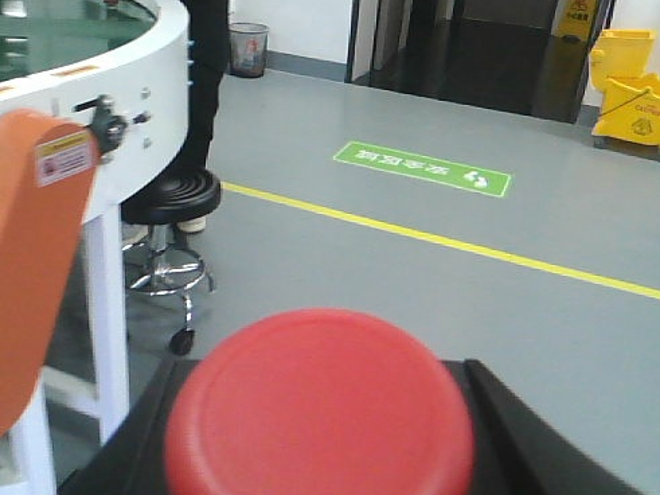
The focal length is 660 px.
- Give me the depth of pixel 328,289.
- 202.2 cm
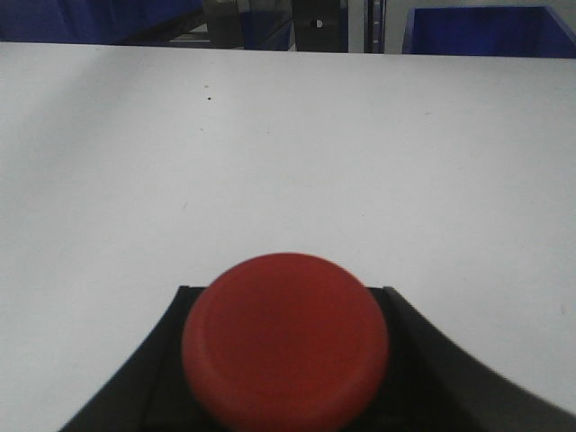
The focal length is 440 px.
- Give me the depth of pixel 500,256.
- 17.0 cm
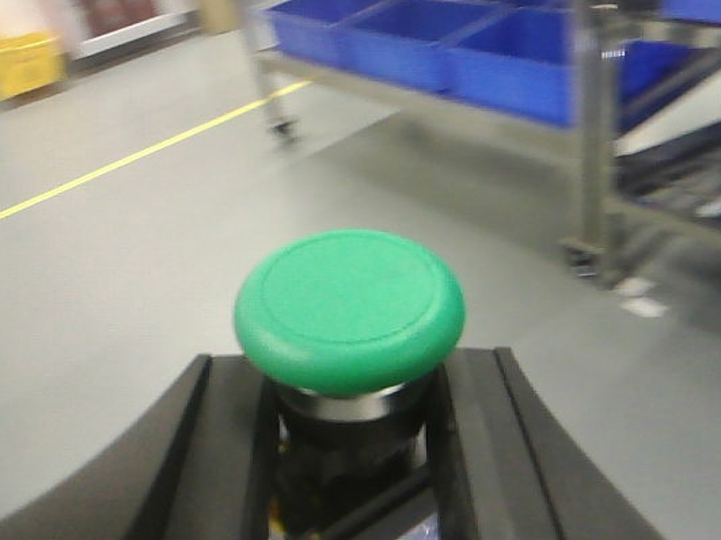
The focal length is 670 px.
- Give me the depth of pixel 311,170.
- 245.3 cm
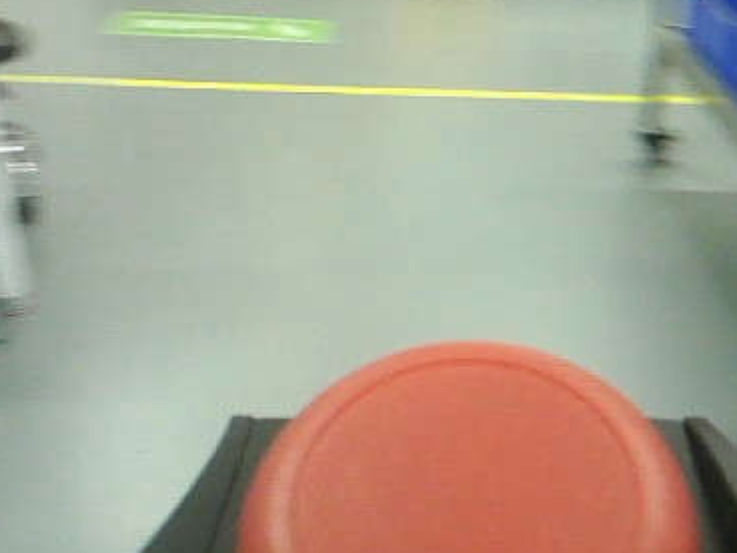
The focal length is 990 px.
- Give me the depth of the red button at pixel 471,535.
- 8.0 cm
